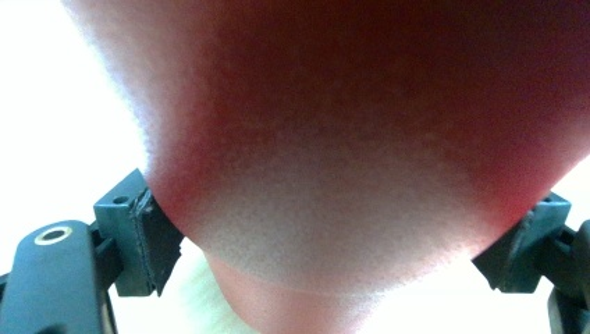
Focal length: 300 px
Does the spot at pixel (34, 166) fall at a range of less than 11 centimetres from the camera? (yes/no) No.
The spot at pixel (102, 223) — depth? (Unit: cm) Approximately 7.1 centimetres.
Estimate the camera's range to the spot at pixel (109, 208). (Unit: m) Approximately 0.069 metres.
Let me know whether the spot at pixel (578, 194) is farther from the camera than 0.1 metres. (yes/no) Yes.
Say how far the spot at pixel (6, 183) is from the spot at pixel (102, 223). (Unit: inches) Approximately 7.3 inches.
